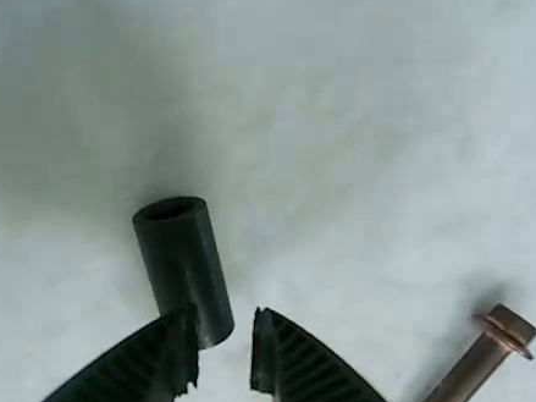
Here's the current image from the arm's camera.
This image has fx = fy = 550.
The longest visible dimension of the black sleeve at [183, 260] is four centimetres.
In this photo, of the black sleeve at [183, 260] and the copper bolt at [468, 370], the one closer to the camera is the black sleeve.
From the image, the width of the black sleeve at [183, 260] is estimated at two centimetres.
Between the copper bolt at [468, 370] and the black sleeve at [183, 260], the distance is eleven centimetres.
